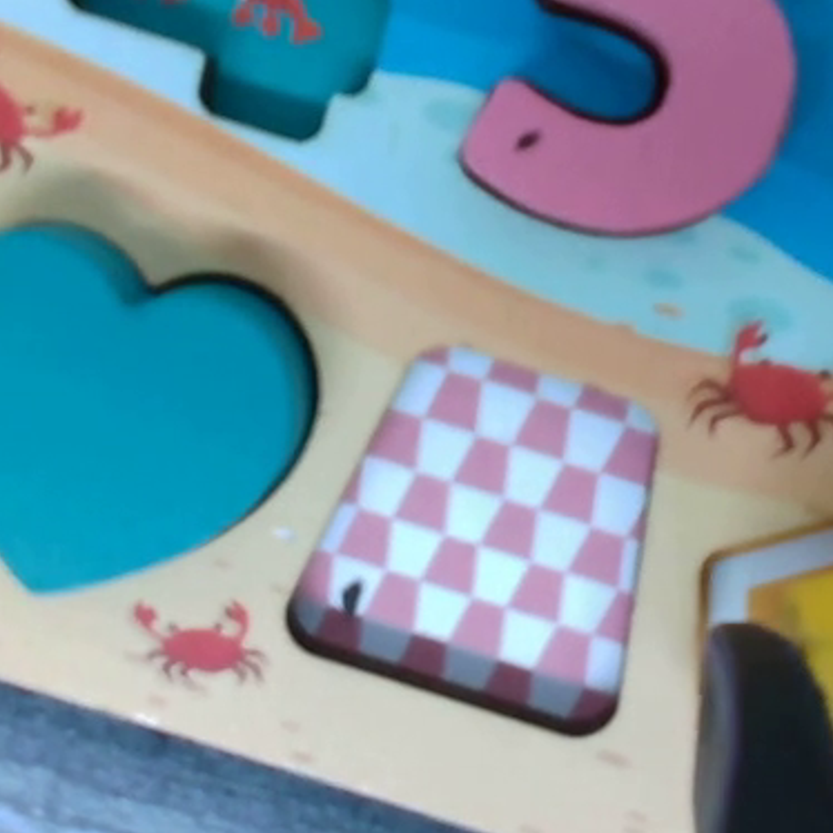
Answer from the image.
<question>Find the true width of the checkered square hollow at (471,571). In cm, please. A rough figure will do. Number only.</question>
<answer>3</answer>
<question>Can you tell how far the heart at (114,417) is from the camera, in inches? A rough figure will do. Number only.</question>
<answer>5</answer>
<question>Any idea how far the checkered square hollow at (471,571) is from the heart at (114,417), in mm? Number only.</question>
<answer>37</answer>
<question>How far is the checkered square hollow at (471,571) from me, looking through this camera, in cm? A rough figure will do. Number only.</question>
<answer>13</answer>
